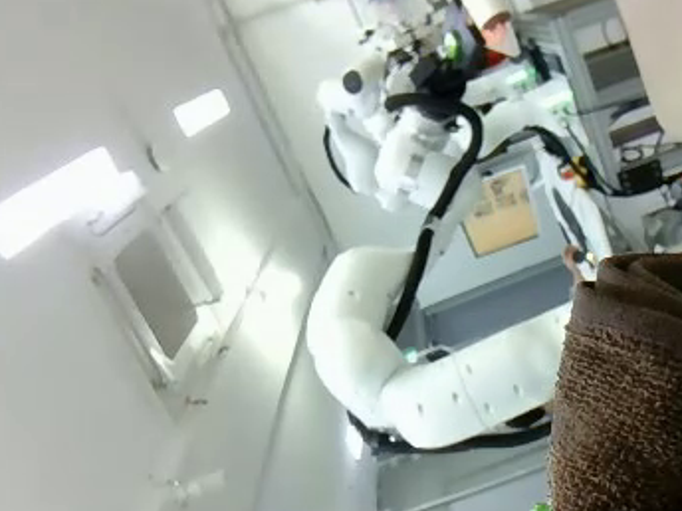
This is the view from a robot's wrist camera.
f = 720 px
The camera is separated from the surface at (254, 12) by 19.0 feet.
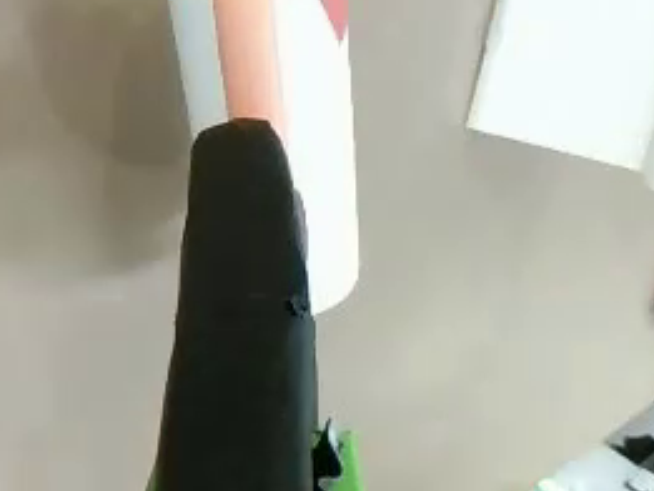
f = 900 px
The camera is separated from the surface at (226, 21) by 0.6 feet.
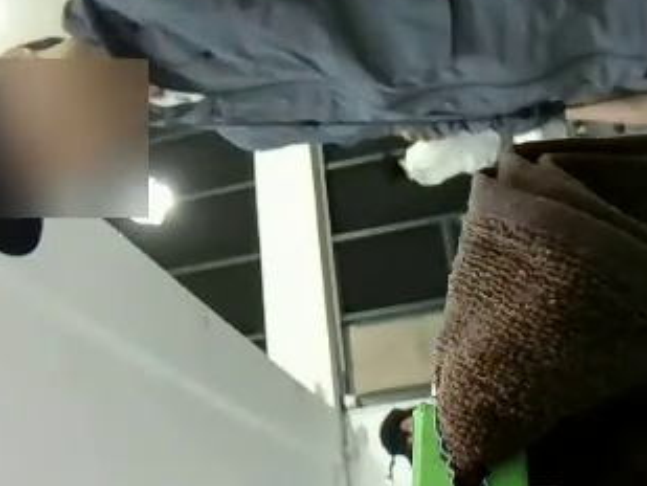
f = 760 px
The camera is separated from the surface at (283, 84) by 2.6 feet.
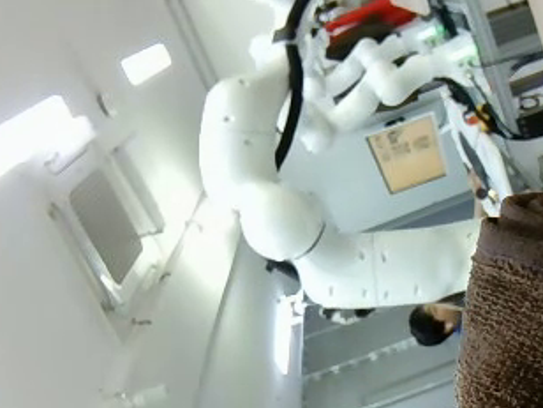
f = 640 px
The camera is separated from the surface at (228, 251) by 15.2 feet.
